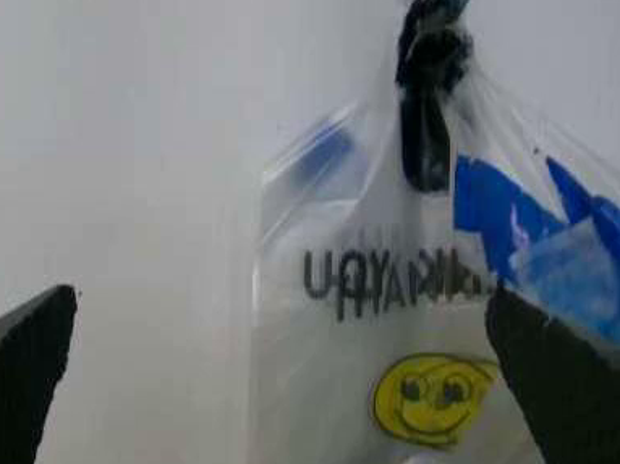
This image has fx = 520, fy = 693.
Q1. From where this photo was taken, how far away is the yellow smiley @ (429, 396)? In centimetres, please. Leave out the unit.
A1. 44.9

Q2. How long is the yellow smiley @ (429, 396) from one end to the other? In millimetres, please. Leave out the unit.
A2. 86

